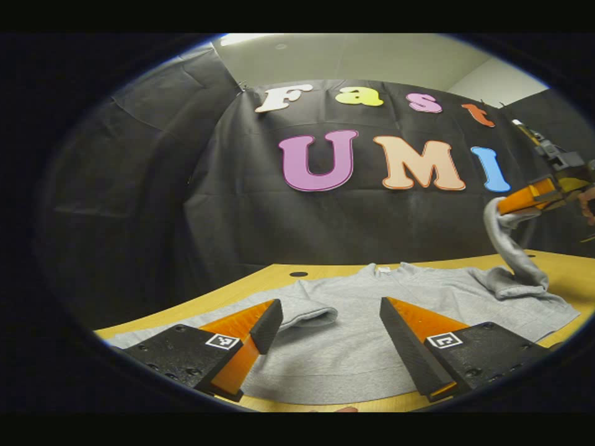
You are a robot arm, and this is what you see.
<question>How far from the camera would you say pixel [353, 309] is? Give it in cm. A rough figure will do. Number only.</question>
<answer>26</answer>
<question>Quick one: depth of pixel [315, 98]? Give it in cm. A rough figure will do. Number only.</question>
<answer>73</answer>
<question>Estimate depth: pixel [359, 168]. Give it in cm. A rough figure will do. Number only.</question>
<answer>67</answer>
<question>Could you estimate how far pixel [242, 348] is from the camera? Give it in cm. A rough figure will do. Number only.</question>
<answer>8</answer>
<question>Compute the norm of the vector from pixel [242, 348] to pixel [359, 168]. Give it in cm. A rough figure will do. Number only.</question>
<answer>71</answer>
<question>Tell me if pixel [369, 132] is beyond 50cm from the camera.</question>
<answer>yes</answer>
